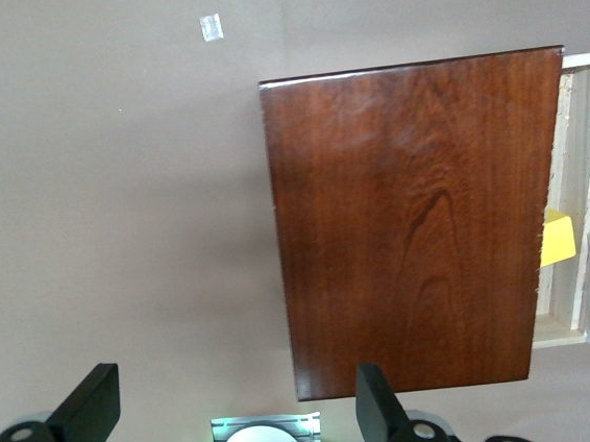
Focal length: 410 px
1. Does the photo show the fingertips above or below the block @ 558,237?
below
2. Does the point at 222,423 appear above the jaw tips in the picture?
no
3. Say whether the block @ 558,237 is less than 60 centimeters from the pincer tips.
yes
